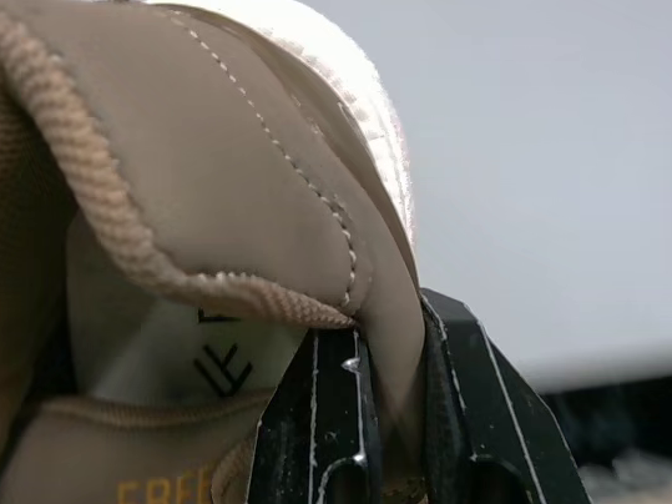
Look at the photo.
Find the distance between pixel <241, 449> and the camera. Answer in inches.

3.6 in.

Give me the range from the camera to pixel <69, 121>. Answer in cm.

5.4 cm.

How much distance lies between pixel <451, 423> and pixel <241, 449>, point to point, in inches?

1.8 in.

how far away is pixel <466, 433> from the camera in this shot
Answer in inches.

2.4 in.

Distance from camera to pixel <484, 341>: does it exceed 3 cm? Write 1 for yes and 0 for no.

1

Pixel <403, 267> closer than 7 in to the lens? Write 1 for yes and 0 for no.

1

